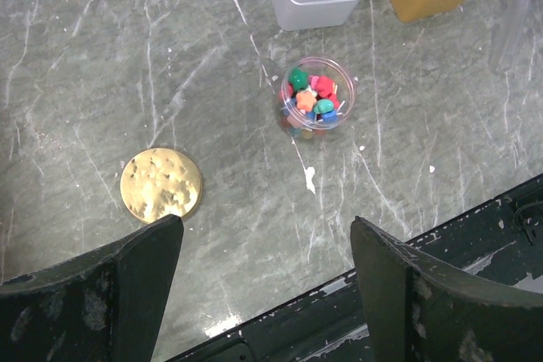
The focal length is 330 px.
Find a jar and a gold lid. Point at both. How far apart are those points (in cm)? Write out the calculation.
Jar: pixel (287, 113), depth ≈ 37.1 cm
Gold lid: pixel (161, 185), depth ≈ 34.6 cm
Difference across the image ≈ 15.8 cm
Depth difference = 37.1 − 34.6 = 2.5 cm
Distance = √(difference across the image² + depth difference²) = √(15.8² + 2.5²) = 16.0 cm
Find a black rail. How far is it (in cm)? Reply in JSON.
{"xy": [276, 332], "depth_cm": 36.4}
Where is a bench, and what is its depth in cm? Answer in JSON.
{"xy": [72, 90], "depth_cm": 34.9}
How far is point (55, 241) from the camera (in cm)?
32.6
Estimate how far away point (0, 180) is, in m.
0.32
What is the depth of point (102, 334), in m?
0.08
